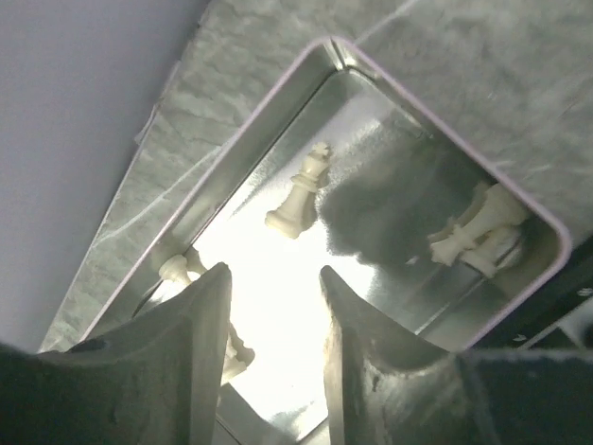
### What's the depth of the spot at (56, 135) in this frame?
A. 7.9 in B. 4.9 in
A. 7.9 in

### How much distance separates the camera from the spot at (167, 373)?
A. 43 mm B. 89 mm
B. 89 mm

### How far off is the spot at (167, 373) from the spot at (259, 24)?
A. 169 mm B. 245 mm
A. 169 mm

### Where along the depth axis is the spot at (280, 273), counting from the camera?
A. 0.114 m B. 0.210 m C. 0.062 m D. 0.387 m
B. 0.210 m

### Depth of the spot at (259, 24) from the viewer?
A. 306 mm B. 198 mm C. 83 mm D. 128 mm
B. 198 mm

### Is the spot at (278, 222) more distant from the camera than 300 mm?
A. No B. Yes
A. No

